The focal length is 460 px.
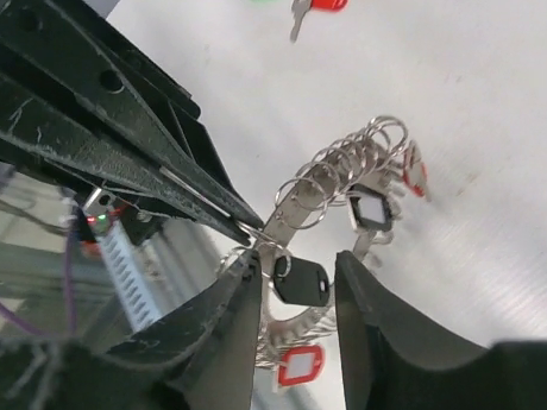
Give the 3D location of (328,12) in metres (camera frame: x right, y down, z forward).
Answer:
(0.054, -0.186, 0.444)

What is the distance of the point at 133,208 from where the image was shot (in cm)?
52.1

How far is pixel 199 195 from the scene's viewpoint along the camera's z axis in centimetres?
18.7

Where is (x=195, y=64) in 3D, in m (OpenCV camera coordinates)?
(-0.088, -0.161, 0.535)

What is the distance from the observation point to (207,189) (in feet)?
0.607

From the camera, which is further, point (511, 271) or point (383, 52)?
point (383, 52)

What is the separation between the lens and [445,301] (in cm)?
31.6

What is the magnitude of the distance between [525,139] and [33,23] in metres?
0.300

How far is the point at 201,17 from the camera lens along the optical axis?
553 mm

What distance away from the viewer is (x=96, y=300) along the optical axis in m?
1.117

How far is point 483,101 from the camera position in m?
0.337

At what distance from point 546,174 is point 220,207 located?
0.772 ft

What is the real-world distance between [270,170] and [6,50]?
0.919 feet

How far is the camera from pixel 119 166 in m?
0.182

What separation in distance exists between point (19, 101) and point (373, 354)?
0.159 m

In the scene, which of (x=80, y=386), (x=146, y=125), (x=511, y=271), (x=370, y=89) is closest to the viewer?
(x=80, y=386)

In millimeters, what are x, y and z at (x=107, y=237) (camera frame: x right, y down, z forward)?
(-190, 37, 544)

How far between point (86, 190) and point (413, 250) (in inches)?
8.89

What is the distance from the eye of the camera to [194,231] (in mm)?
471

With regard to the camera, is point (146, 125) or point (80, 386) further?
point (146, 125)

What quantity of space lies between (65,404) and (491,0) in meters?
0.410

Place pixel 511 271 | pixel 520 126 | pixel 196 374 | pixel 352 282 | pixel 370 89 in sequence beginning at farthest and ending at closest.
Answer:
1. pixel 370 89
2. pixel 520 126
3. pixel 511 271
4. pixel 352 282
5. pixel 196 374

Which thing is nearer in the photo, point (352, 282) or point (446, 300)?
point (352, 282)
